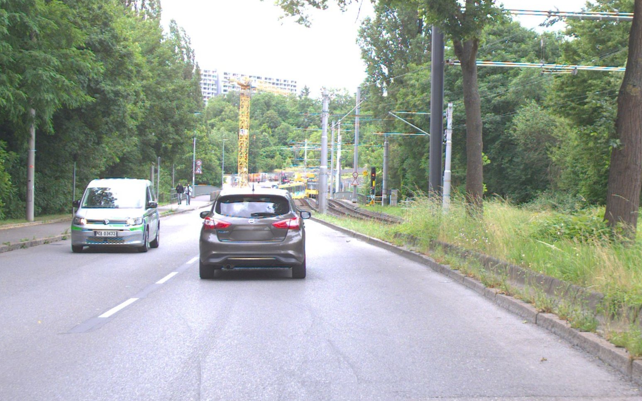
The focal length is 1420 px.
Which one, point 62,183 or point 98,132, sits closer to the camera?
point 98,132

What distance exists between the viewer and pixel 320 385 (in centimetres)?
1112

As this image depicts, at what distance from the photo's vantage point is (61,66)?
42.8 metres

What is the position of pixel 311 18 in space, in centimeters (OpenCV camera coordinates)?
(-24, -437, 3450)

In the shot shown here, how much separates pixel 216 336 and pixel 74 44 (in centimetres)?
3182

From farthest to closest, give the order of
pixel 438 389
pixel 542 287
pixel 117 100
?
pixel 117 100 > pixel 542 287 > pixel 438 389

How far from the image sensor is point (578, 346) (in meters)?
13.8

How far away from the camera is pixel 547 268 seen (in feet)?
63.3

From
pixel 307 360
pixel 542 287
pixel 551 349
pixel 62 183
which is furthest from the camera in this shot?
pixel 62 183

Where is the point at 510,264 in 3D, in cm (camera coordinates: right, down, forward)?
(290, 97, 2171)

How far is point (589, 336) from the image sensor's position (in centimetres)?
1356

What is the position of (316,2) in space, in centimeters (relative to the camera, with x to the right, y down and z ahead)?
(-9, -434, 3145)

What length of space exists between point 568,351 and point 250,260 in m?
9.69

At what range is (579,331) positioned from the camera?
13923mm

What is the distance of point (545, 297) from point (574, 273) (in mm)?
471

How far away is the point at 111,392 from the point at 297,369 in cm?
195

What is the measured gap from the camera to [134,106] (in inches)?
2047

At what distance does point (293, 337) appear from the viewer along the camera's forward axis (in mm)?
14549

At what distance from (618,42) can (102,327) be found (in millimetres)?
58271

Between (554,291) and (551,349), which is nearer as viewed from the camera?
(551,349)

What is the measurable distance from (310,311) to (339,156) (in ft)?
187

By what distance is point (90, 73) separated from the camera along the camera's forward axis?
2093 inches

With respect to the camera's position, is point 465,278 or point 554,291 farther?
point 465,278
